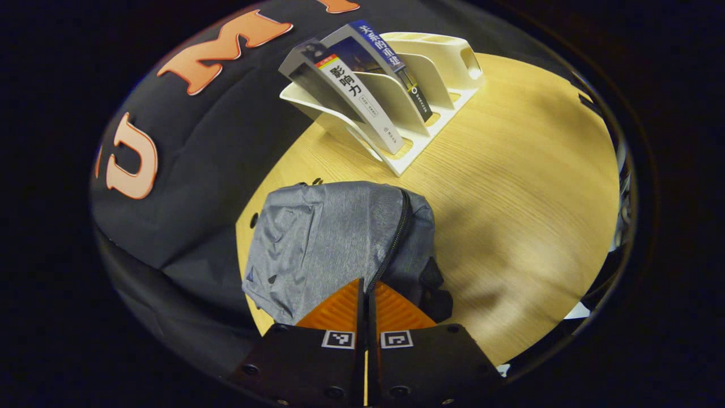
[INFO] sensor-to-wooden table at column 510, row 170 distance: 180mm
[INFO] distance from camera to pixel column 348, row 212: 242mm
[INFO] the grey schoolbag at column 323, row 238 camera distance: 252mm
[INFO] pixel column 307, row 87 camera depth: 244mm
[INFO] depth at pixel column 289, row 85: 273mm
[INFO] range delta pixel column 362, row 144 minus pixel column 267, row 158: -280mm
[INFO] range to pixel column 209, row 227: 516mm
